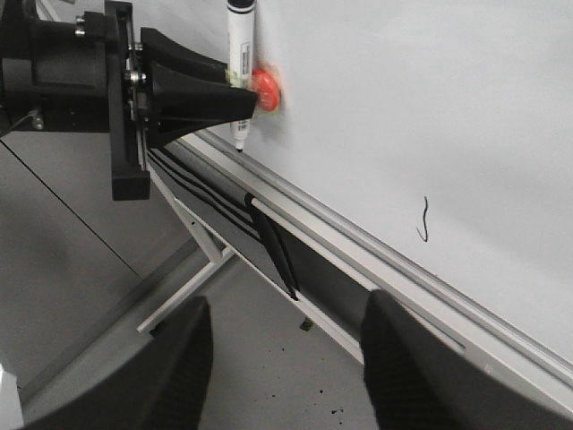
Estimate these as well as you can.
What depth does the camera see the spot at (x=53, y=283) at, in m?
roughly 1.086 m
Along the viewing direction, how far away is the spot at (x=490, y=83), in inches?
roughly 6.9 in
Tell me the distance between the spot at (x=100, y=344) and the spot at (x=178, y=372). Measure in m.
roughly 1.377 m
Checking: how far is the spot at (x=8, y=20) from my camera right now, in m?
roughly 0.216 m
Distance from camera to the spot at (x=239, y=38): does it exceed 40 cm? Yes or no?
no
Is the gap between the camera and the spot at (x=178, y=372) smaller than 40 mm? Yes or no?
no
